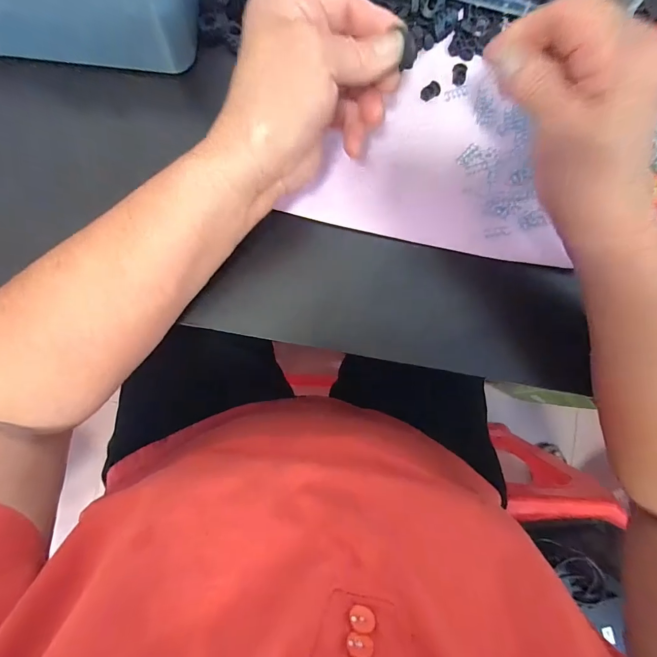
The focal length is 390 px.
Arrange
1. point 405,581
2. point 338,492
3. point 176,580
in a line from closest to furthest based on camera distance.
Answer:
point 176,580
point 405,581
point 338,492

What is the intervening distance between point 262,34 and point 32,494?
0.905ft

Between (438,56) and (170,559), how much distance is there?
0.374m

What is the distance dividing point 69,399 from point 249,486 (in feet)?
0.389

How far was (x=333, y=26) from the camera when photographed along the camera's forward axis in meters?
0.215

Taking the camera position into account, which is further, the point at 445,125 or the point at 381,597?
the point at 445,125

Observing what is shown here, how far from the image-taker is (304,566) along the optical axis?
0.193 metres

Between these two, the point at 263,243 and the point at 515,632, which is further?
the point at 263,243

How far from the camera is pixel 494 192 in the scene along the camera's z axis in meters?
0.291

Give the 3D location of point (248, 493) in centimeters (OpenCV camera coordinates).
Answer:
(-4.6, 9.5, 22.2)

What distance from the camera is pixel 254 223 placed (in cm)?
22.8

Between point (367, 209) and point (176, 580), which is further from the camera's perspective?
point (367, 209)

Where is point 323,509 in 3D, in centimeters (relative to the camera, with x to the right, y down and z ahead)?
(-0.3, 10.4, 22.2)

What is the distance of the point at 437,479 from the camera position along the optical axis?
270mm

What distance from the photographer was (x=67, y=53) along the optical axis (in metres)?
0.262

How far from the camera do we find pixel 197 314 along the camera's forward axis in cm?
27.5

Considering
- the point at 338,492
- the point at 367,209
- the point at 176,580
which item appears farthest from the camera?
the point at 367,209

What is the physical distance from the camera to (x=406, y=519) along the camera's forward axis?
228 mm

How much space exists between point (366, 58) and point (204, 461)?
0.258 meters

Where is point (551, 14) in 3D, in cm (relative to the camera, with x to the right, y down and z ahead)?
(11.2, -15.7, 19.3)

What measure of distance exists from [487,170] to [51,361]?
316mm

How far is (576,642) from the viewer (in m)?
0.180

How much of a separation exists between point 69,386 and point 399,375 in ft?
1.110
